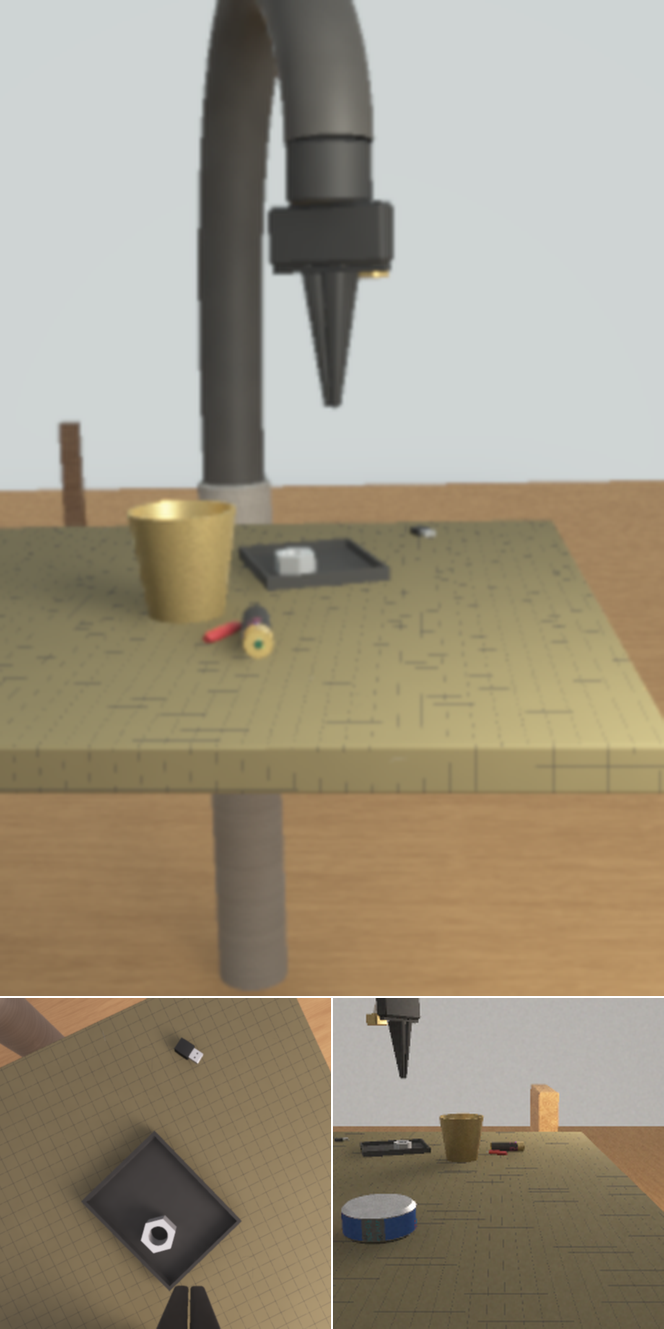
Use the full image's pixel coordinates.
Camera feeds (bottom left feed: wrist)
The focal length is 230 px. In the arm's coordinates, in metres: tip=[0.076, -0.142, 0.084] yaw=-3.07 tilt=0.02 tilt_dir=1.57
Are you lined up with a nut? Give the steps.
Nut: at (157, 1243)
Going straight down, the gripper lands at: (190, 1216)
Gap right in the image ≈ -0.036 m
Gap up in the image ≈ -0.026 m
Image right, in the arm's axes = (cos(yaw), sin(yaw)) = (cos(-3.07), sin(-3.07)) = (-0.997, -0.072)
Image up, in the arm's axes = (-sin(yaw), cos(yaw)) = (0.072, -0.997)
Move = gap right * image right + gap up * image up = -0.036 * (-0.997, -0.072) + (-0.026) * (0.072, -0.997) = (0.034, 0.029) m
Target = tip + move = (0.076, -0.142) + (0.034, 0.029) = (0.110, -0.113) m
Distance to move = sqrt(0.034^2 + 0.029^2) = 0.045 m
Lined up (within 0.02 m)? 0.045 >= 0.02, so no
